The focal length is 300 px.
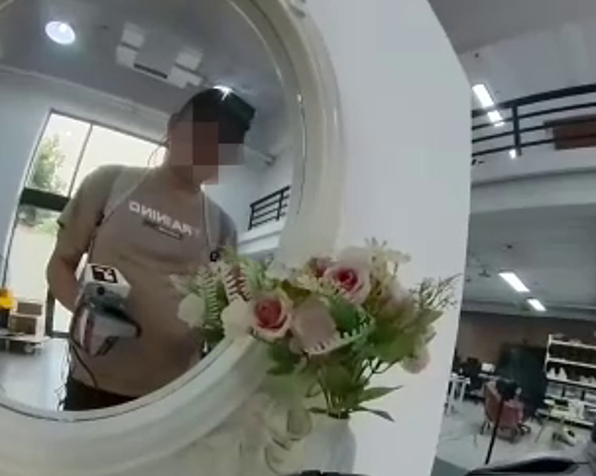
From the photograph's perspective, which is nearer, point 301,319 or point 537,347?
point 301,319

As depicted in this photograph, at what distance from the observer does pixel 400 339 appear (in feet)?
0.956

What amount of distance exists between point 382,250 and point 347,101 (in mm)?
325

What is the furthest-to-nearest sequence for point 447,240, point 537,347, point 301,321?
point 537,347
point 447,240
point 301,321

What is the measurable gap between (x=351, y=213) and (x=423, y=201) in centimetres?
28.5

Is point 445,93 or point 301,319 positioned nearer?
point 301,319

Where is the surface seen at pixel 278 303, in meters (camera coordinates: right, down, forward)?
(-0.016, 0.052, 0.236)

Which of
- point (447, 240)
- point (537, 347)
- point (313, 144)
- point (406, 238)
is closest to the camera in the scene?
point (313, 144)

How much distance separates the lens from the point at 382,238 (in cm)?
52.5

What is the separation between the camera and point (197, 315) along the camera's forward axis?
0.364 m

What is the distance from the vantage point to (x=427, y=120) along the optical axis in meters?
0.727

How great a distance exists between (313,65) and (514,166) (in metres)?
3.127

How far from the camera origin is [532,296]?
458.7 cm

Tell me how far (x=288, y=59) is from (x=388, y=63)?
0.303 meters

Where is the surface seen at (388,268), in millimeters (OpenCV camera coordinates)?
(80, 25, 259)

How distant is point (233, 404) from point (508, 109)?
4218 mm

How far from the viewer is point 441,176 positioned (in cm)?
75.6

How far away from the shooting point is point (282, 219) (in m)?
0.397

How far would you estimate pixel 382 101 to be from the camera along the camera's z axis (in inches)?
22.53

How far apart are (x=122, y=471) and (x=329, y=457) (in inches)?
8.28

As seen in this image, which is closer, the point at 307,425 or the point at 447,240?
the point at 307,425

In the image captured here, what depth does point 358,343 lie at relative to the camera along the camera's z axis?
23.8cm

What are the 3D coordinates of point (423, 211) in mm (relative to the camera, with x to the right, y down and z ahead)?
(281, -70, 660)
